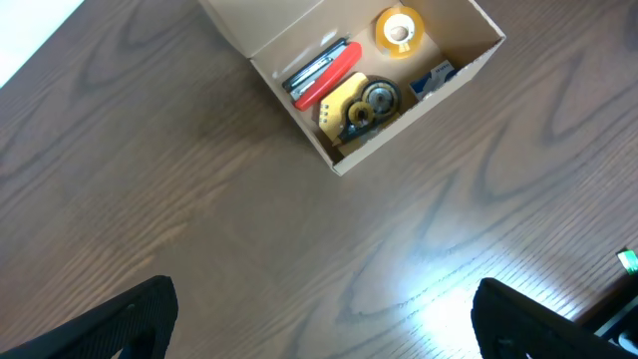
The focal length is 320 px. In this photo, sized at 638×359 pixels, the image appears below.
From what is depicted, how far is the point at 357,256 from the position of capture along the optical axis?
38.1cm

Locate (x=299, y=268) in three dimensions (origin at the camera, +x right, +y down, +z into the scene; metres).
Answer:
(-0.026, 0.106, 0.389)

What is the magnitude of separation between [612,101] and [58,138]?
27.54 inches

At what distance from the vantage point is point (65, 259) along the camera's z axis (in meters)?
0.436

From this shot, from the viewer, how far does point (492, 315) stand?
0.277 feet

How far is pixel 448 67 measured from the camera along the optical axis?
1.208 feet

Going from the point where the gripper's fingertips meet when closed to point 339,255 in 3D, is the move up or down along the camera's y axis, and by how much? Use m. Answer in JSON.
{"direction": "down", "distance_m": 0.056}

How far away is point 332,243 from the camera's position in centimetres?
38.6

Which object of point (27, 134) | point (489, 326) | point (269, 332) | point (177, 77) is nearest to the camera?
point (489, 326)

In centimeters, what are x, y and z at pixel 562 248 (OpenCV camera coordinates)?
(26.3, 7.5, 34.9)

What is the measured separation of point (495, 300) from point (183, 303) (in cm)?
41.1

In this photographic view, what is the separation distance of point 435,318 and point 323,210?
0.576ft

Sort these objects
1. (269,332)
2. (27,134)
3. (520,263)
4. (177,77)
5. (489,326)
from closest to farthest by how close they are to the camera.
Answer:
(489,326) → (520,263) → (269,332) → (177,77) → (27,134)

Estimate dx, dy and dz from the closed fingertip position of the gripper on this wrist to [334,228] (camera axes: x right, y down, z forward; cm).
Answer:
(1.6, 2.4, 29.2)

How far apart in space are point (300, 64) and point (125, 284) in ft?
1.184

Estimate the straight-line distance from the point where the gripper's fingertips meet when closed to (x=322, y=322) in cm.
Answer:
31.6

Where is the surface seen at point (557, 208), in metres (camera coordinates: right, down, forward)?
(0.260, 0.032, 0.353)

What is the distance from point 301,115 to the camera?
15.60 inches

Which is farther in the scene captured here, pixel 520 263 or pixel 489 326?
pixel 520 263

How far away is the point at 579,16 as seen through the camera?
0.364 m

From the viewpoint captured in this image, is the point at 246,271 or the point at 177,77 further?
the point at 177,77

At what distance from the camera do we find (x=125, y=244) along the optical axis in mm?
425

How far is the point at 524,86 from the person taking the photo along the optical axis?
0.367 metres

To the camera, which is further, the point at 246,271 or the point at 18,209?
the point at 18,209

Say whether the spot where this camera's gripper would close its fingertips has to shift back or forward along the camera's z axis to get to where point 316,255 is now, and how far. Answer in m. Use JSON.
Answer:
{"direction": "forward", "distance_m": 0.292}

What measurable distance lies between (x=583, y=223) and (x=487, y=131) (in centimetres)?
14.2

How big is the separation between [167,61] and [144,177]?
0.523 feet
